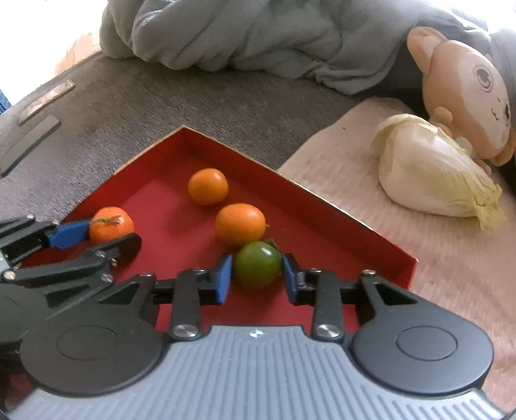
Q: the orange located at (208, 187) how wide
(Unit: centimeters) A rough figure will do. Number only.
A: 3
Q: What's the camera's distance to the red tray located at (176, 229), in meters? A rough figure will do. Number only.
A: 0.19
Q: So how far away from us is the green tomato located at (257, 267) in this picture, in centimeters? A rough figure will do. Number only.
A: 15
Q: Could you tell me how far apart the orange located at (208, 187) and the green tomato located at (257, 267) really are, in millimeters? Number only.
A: 75
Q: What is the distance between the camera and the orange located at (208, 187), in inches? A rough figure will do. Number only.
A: 7
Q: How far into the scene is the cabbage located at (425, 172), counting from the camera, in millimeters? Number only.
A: 173
